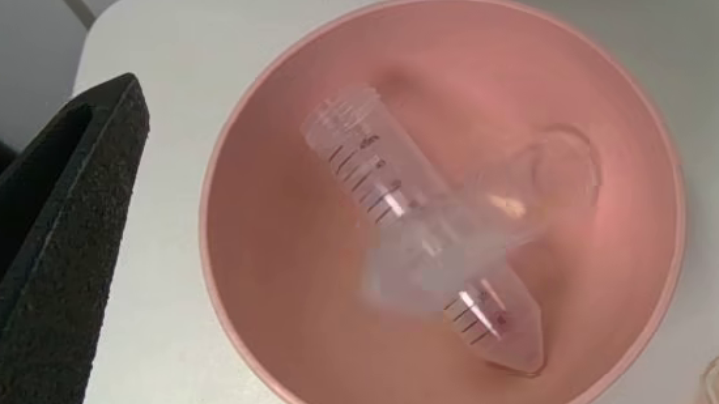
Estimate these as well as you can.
> Looking at this photo, what's the depth of the pink bowl at pixel <266, 343> (inches)? A rough figure will do.
10 inches
> Estimate the camera's range to pixel <595, 168>. (Unit: inches) A rough figure will do.
11 inches
> How far is the pink bowl at pixel <266, 343> away from pixel <571, 157> (inches)? A rough figure will do.
5 inches
> What is the depth value of pixel <394, 309> (inches)? A rough figure will do.
12 inches
> Pixel <571, 157>: less than 5.4 inches from camera? Return a boolean.
false
